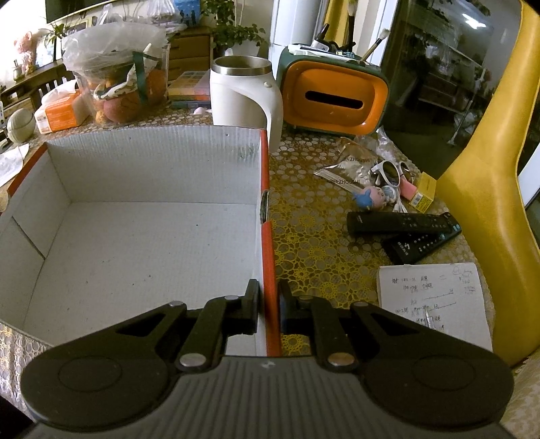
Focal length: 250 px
the spot at pixel (x=162, y=225) distance from viewpoint	26.0 centimeters.
extra depth of the spot at pixel (x=239, y=122) over the spot at pixel (x=64, y=269)	15.5 centimeters.
closest between the spot at pixel (x=466, y=291) and the spot at pixel (x=239, y=64)	The spot at pixel (x=466, y=291).
